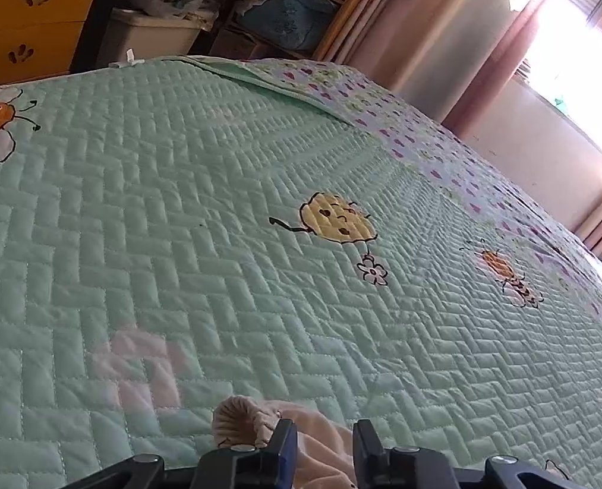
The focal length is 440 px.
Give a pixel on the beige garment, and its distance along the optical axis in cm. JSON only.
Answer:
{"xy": [316, 485], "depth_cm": 14.9}

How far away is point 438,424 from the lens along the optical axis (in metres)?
0.26

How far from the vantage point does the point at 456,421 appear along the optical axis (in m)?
0.27

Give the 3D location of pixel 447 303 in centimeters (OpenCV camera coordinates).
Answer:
(13.7, 5.2, 39.7)

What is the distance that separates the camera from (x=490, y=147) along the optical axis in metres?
2.10

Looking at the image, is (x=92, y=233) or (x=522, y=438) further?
(x=522, y=438)

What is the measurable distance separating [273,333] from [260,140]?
0.885 ft

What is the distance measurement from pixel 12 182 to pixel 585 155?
2.42 m

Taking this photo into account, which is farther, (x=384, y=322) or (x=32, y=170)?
(x=384, y=322)

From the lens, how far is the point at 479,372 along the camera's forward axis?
1.098ft

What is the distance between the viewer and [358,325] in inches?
12.03

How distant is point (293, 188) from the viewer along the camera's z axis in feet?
1.37

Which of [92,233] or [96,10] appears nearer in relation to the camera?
[92,233]

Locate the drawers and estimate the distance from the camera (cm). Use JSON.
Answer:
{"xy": [31, 4], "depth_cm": 80.1}

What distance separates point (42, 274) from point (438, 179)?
73.1cm

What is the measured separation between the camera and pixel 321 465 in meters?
0.16

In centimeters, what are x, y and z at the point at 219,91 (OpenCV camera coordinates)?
(-10.3, -19.6, 53.5)

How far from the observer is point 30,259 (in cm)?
20.6

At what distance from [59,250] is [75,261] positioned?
0.01m

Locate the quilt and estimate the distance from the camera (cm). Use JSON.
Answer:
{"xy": [144, 271], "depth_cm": 24.3}
